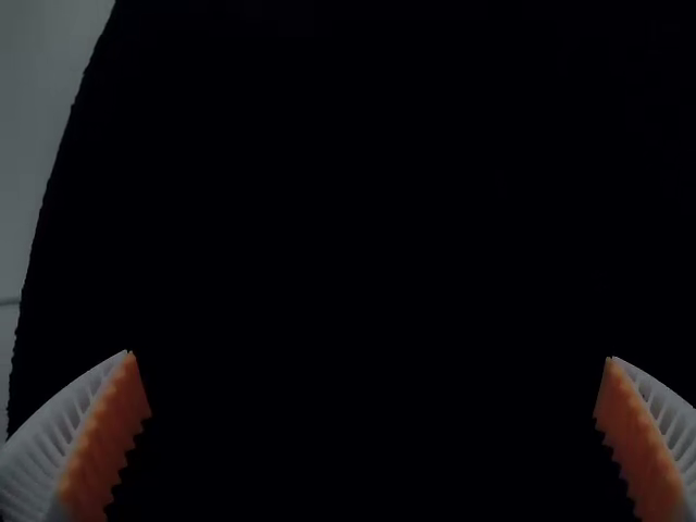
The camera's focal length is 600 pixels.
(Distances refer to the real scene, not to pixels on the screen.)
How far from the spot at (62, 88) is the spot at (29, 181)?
84 mm.
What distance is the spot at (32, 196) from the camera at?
294 mm.
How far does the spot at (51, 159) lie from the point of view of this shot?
308 mm.
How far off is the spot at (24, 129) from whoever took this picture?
325 mm.
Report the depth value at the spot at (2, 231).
282 mm.
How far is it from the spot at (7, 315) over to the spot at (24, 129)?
142 mm.
